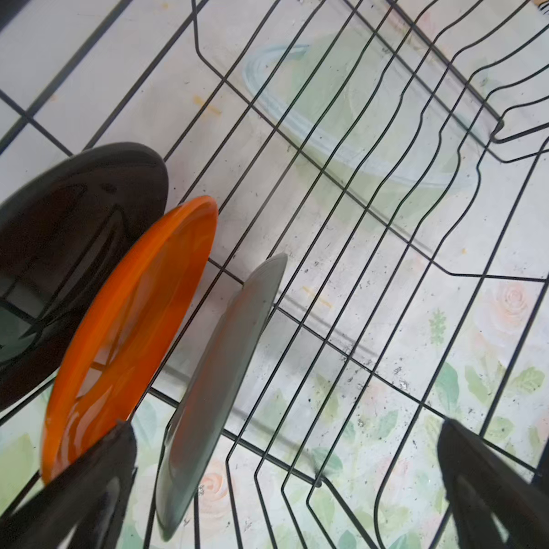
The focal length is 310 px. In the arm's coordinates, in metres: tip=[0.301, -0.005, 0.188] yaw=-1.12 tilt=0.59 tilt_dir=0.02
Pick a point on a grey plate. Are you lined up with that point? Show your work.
Grey plate: pixel (222, 384)
Going straight down, the gripper lands at: (230, 342)
Error right in the image ≈ -0.017 m
Error up in the image ≈ 0.008 m (measured parallel to the ground, though from here the point appears below the landing spot)
Image right, in the arm's axes = (cos(yaw), sin(yaw)) = (cos(-1.12), sin(-1.12)) = (0.436, -0.900)
Image up, in the arm's axes = (-sin(yaw), cos(yaw)) = (0.900, 0.436)
Move = error right · image right + error up · image up = -0.017 · (0.436, -0.900) + 0.008 · (0.900, 0.436) = (0.000, 0.019) m
Target = tip + move = (0.301, -0.005) + (0.000, 0.019) = (0.301, 0.014) m
Length of the move = √(0.000² + 0.019²) = 0.019 m
Lined up (within 0.02 m)? 0.019 < 0.02, so yes
